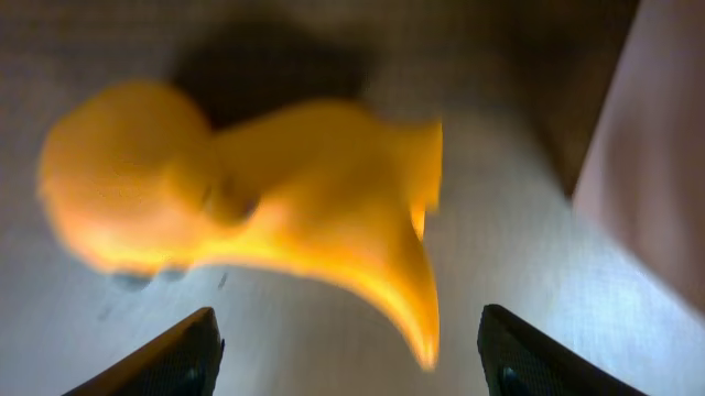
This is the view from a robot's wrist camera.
Estimate the distance that separates the yellow toy at [275, 209] and pixel [520, 364]. Answer in meters.
0.071 m

Estimate how far from the lens pixel [542, 51] is. Answer in meters.
0.132 m

Find the distance between the yellow toy at [275, 209] and the camera. Answer in meters.
0.103 m

How far away from the viewer does pixel [520, 364] sit in meters?
0.074 m

closest to cam between pixel [274, 185] and pixel [663, 86]?
pixel [274, 185]

What's the camera depth reading for pixel [659, 234] in meters?
0.147 m

What's the range from the camera to pixel [257, 185] in meters?
0.106 m

